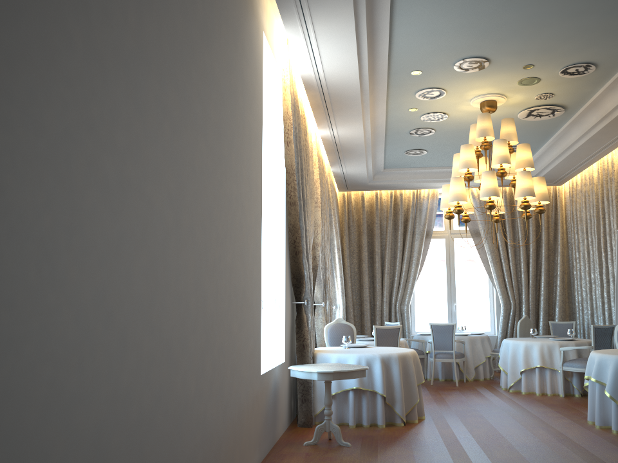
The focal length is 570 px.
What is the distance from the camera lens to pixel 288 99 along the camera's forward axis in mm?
6646

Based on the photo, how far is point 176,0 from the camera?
10.3 ft

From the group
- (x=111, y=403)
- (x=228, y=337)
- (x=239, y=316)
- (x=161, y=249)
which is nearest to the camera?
(x=111, y=403)

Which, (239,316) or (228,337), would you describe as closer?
(228,337)

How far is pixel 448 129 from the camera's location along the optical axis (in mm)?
9488

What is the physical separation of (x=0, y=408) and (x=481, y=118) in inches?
287

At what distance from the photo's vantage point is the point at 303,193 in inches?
277

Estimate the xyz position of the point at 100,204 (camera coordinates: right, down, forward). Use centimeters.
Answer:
(-81, -10, 222)

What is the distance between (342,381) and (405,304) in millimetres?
6057

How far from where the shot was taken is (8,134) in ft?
5.51

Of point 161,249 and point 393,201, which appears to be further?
point 393,201

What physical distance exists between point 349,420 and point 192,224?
4.12 m

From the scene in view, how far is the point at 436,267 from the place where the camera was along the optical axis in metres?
19.4

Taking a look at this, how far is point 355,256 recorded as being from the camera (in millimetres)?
13147

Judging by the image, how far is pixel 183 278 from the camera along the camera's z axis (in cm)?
314

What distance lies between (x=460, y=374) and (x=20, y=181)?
1029 cm

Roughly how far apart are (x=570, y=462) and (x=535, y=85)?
485 cm

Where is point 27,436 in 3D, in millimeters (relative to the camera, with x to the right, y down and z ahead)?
(-851, 622, 1731)

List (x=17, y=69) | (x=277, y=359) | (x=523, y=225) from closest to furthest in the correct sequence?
(x=17, y=69) → (x=277, y=359) → (x=523, y=225)

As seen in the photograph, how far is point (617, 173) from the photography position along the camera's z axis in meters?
10.0

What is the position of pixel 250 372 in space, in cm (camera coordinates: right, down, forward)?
(-48, 118, 475)

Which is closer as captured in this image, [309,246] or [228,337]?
[228,337]

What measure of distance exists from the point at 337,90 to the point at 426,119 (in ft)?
7.65
